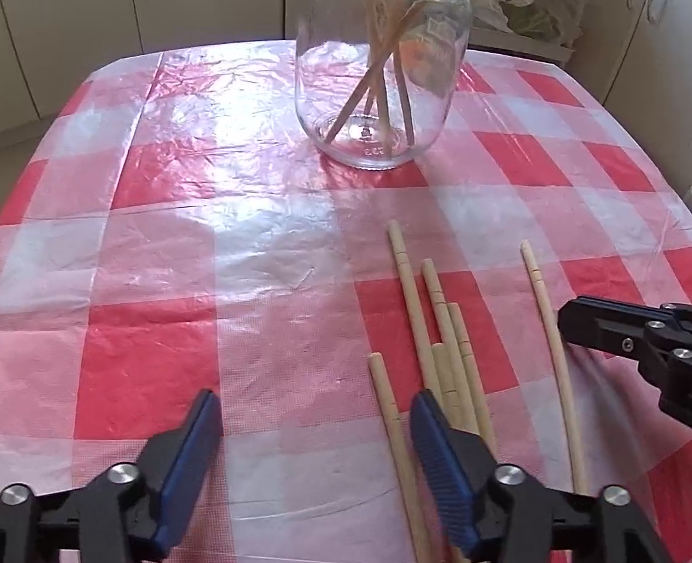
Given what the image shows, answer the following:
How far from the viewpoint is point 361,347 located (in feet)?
0.470

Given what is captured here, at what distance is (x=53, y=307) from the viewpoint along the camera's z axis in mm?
132

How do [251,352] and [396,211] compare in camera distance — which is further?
[396,211]

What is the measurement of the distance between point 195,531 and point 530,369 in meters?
0.137

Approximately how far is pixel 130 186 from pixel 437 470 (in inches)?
7.50

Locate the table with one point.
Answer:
(163, 278)

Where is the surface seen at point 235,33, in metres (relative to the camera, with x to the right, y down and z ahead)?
(-0.264, -0.636, 0.826)

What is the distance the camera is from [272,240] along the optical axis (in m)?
0.168

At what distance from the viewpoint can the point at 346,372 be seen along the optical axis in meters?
0.136

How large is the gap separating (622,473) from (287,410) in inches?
5.59

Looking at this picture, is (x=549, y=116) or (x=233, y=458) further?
(x=549, y=116)

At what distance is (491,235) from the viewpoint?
0.187 m

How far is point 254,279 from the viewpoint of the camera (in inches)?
6.11

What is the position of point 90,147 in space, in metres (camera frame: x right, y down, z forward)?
(-0.157, -0.086, 0.196)

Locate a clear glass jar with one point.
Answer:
[382, 55]

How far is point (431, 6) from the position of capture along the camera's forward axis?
0.135m

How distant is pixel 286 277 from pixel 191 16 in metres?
0.954

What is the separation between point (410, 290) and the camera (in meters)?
0.156

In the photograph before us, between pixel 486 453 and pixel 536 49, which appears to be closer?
pixel 486 453
